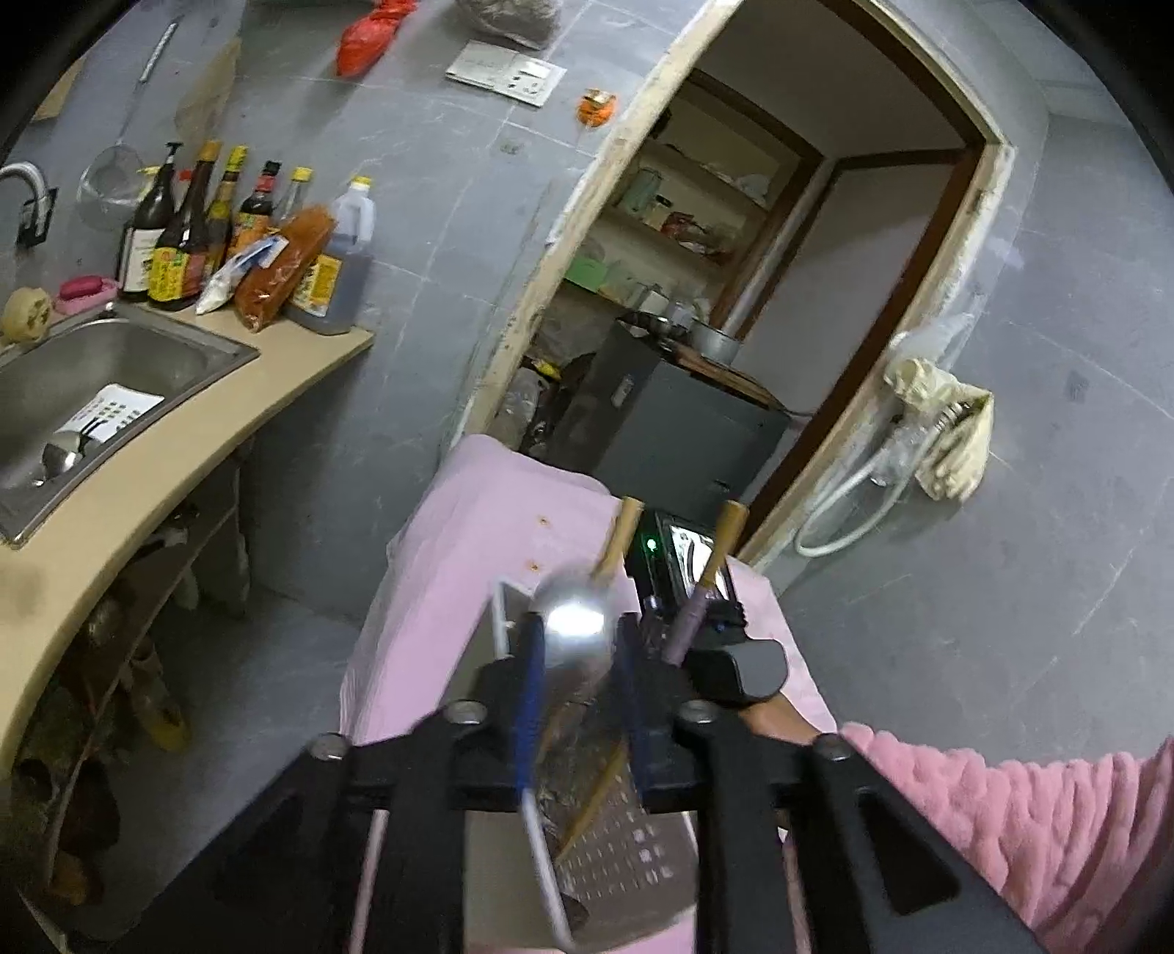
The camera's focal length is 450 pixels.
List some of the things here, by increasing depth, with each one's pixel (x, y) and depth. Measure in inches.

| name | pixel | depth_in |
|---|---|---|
| black electronic device | [667, 555] | 8.5 |
| brown plastic bag | [259, 297] | 18.6 |
| clear plastic jug | [328, 299] | 21.4 |
| yellow rubber glove | [954, 467] | 24.1 |

